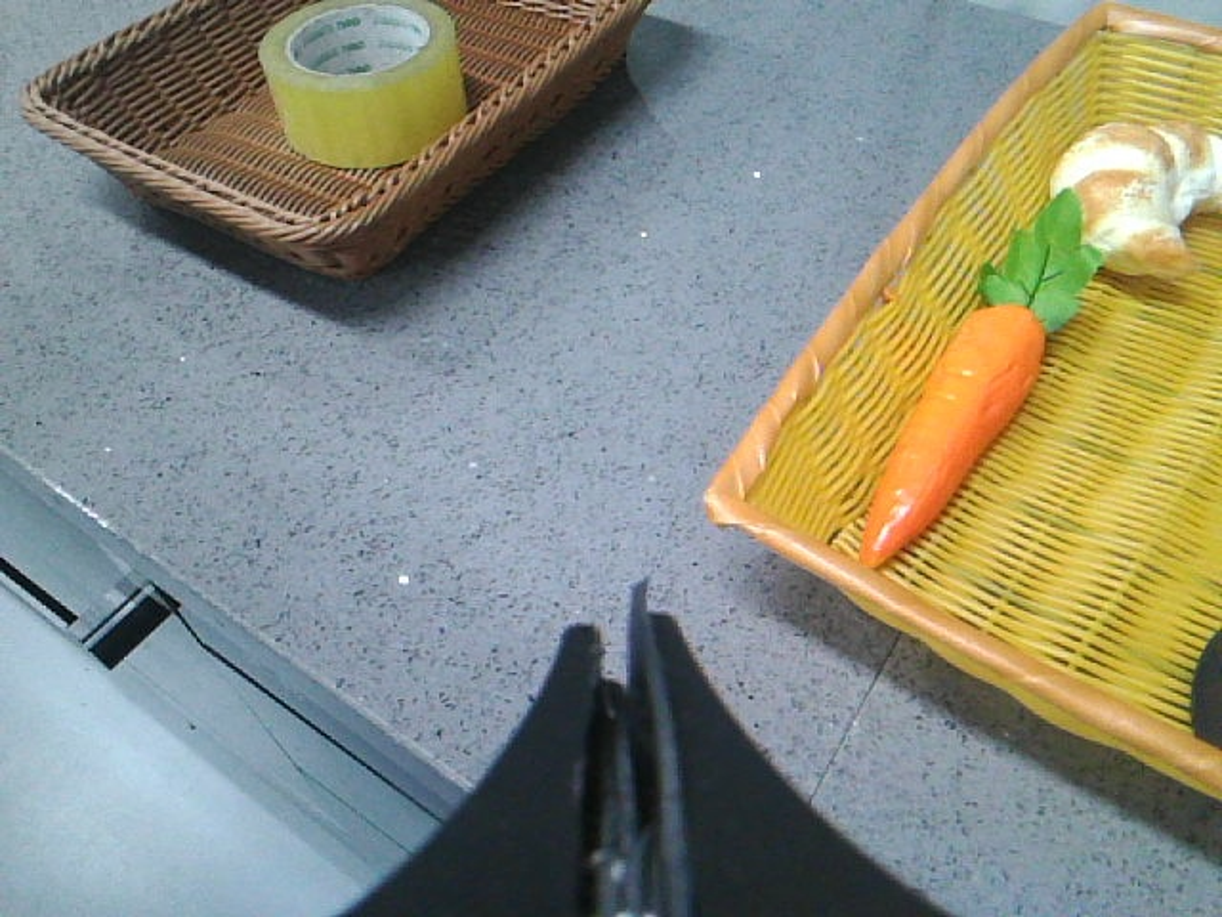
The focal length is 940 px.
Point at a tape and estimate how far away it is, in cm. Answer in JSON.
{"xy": [354, 115], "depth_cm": 51.3}
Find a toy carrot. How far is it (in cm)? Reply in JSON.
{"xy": [978, 386], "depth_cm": 38.2}
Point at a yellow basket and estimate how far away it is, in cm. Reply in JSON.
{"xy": [1066, 577], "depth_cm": 36.2}
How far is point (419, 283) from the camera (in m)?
0.50
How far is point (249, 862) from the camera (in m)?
1.20
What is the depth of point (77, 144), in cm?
48.0
